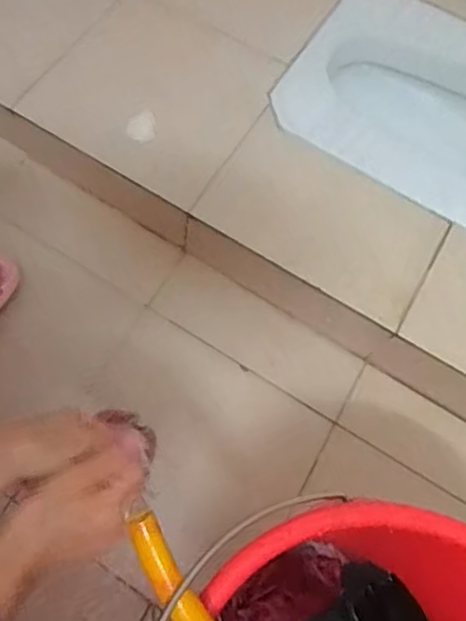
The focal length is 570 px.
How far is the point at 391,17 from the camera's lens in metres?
0.921

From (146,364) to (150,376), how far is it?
1.6 centimetres

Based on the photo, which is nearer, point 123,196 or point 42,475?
point 42,475

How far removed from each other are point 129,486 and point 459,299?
1.611 feet

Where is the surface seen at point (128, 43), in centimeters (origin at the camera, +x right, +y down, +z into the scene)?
(-14.9, -38.3, 77.7)

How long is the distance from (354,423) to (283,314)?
0.560 ft

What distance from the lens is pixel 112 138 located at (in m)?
0.753

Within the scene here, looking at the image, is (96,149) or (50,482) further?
(96,149)

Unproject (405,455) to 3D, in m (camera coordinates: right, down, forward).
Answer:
(0.221, 0.185, 0.790)

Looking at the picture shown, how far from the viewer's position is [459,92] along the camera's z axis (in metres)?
0.883

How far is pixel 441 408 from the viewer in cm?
80.7

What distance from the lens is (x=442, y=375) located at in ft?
2.667

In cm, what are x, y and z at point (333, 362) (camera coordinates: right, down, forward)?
(13.5, 6.8, 80.7)

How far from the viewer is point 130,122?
0.758m

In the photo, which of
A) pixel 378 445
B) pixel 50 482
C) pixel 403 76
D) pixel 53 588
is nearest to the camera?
pixel 50 482

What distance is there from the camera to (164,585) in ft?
1.347

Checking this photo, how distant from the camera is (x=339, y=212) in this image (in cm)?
77.6

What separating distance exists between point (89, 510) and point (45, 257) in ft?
1.549

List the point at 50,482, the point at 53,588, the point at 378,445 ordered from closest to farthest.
the point at 50,482, the point at 53,588, the point at 378,445

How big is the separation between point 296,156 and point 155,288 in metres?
0.274

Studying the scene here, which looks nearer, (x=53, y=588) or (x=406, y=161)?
(x=53, y=588)

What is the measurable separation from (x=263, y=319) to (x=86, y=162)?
1.084ft

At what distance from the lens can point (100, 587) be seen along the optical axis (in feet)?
2.308
